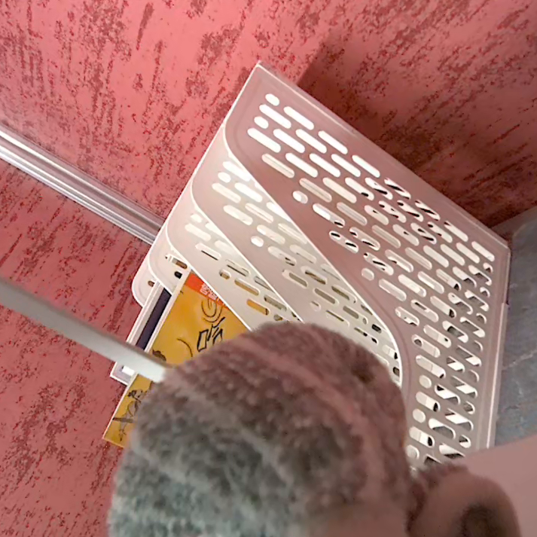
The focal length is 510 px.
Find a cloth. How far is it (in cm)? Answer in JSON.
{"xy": [266, 443], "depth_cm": 7.7}
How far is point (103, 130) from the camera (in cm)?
65.0
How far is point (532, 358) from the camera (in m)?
0.386
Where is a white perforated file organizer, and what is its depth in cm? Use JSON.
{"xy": [316, 233], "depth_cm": 36.0}
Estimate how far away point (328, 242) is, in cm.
36.3
